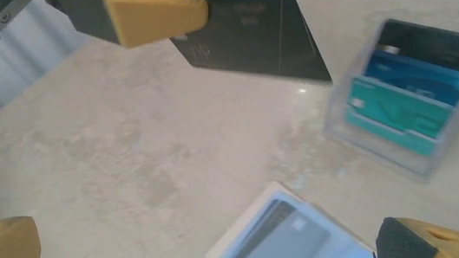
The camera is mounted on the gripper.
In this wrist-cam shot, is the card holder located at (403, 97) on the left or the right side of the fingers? right
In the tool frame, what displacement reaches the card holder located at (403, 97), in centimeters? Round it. 18 right, 6 down and 22 forward
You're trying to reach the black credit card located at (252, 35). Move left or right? right
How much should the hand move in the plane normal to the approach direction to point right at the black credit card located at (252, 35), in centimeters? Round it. 2 right and 4 up
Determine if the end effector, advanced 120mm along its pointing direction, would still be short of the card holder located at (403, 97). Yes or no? Yes
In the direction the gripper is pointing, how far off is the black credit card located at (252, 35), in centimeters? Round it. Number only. 6
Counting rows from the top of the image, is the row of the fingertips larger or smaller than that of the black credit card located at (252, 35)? Larger
